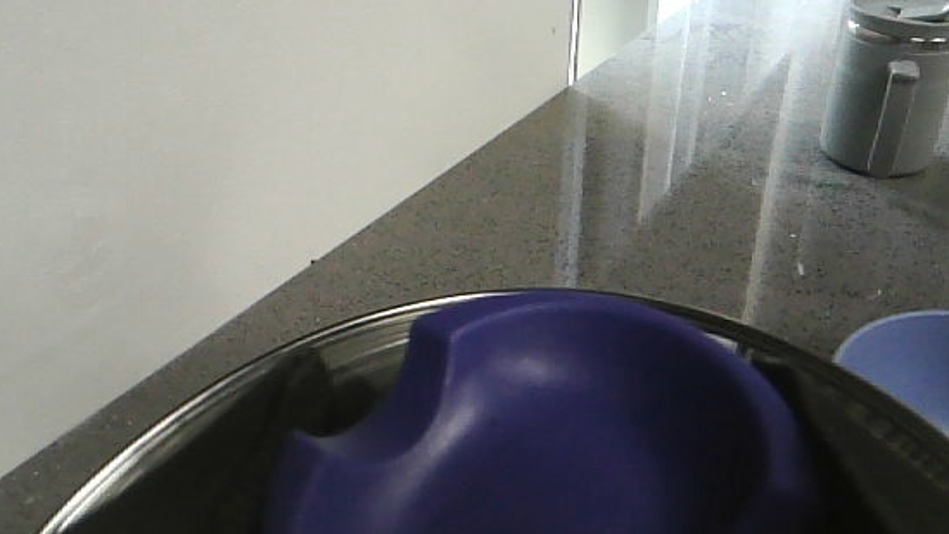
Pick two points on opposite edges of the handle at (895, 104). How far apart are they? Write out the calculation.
True size ≈ 9.2 cm
Edges: (881, 176), (905, 61)
Apparent size = √((905 - 881)² + (176 - 61)²) = 117 px
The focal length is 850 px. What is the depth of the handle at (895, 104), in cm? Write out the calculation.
Depth = focal length · true size / apparent size = 850 · 9.2 / 117 = 66.8 cm
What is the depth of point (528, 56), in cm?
70.8
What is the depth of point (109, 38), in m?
0.357
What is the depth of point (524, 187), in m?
0.619
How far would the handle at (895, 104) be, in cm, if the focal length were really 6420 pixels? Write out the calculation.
Depth = focal length · true size / apparent size = 6420 · 9.2 / 117 = 504.8 cm
